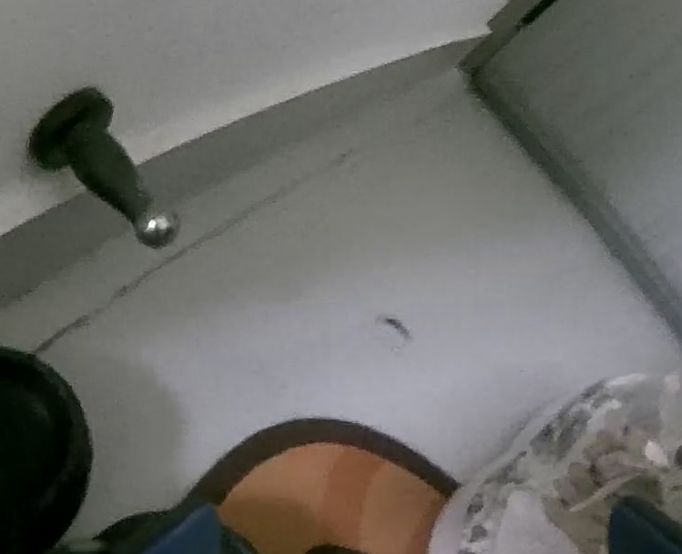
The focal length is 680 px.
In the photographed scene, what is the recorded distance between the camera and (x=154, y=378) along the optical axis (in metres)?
0.368

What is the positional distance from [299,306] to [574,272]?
389mm

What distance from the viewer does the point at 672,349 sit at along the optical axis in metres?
0.778

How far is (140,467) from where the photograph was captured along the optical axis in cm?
33.3

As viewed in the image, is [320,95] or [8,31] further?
[320,95]

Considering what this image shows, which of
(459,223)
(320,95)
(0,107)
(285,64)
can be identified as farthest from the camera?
(459,223)

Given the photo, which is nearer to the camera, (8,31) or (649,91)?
(8,31)

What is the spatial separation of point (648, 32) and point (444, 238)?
38.2 cm

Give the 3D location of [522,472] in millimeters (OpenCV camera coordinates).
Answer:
(115, 125, 408)

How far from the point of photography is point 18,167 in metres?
0.270

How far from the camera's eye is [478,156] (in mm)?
739

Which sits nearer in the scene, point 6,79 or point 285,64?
point 6,79

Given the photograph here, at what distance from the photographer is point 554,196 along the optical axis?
80.0 centimetres

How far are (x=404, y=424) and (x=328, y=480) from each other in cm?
8.9

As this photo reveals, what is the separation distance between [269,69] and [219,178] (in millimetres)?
98

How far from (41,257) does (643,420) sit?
0.428 meters

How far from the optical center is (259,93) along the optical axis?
1.410ft

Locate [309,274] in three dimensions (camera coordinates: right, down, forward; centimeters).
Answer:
(-2.3, -0.2, 48.5)

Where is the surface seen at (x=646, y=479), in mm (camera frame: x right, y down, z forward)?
(196, 129, 389)

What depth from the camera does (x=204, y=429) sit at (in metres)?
0.368

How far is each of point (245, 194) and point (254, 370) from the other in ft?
0.480

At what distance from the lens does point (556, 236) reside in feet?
2.450

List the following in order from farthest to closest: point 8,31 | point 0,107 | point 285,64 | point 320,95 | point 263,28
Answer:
point 320,95, point 285,64, point 263,28, point 0,107, point 8,31
